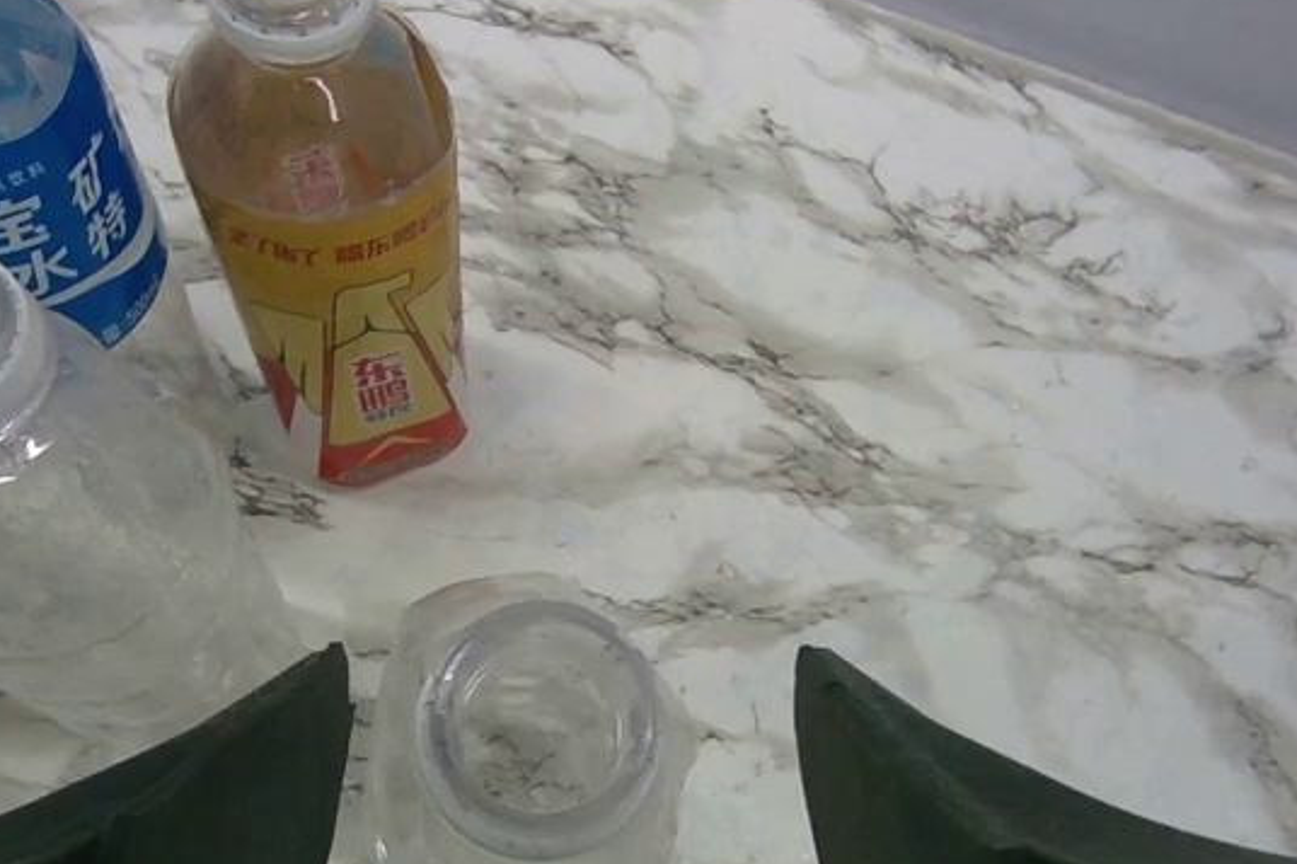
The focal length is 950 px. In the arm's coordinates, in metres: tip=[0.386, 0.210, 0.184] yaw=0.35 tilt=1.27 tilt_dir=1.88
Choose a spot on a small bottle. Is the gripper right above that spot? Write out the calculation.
Small bottle: pixel (533, 751)
Spot straight below the gripper: (521, 814)
Gap right in the picture ≈ 0.003 m
Gap up in the picture ≈ 0.020 m
Picture right, in the arm's axes = (cos(yaw), sin(yaw)) = (cos(0.35), sin(0.35)) = (0.939, 0.343)
Picture up, in the arm's axes = (-sin(yaw), cos(yaw)) = (-0.343, 0.939)
Move = gap right × picture right + gap up × picture up = 0.003 × (0.939, 0.343) + 0.020 × (-0.343, 0.939) = (-0.004, 0.020) m
New position = tip + move = (0.386, 0.210) + (-0.004, 0.020) = (0.382, 0.230) m
Length of the move = √((-0.004)² + 0.020²) = 0.02040 m
Lined up (within 0.02 m)? 0.02040 ≥ 0.02, so no
